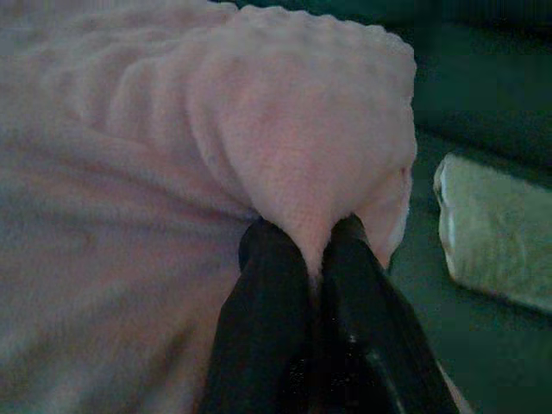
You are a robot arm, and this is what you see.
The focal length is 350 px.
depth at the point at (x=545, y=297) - 41 centimeters
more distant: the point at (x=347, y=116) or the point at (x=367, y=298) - the point at (x=347, y=116)
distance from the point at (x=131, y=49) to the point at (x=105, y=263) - 7 centimeters
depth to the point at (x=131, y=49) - 12 centimeters
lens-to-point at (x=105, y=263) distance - 9 centimeters
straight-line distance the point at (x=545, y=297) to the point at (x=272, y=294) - 48 centimeters
